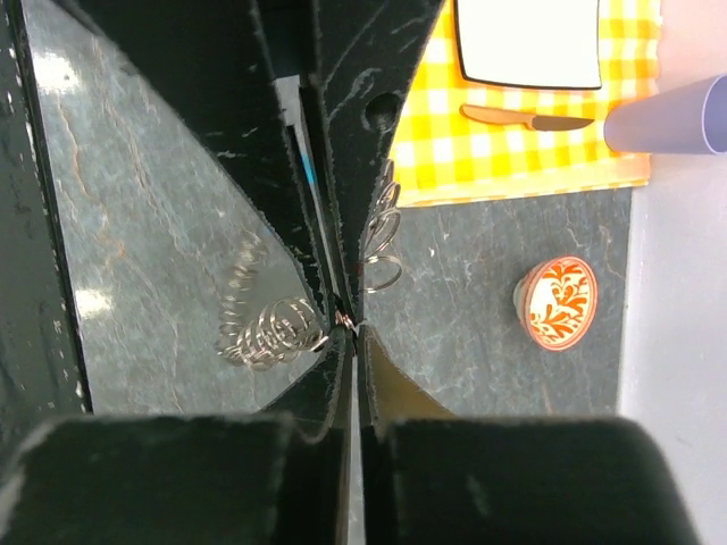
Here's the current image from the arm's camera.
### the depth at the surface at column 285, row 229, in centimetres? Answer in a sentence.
The camera is separated from the surface at column 285, row 229 by 10.5 centimetres.

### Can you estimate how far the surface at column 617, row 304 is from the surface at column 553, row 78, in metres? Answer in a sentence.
The vector from the surface at column 553, row 78 to the surface at column 617, row 304 has a length of 0.350 metres.

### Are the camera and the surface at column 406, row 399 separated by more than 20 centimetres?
no

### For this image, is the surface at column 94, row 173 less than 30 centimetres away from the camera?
no

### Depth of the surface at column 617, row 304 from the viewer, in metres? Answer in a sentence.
The estimated depth of the surface at column 617, row 304 from the camera is 0.664 metres.

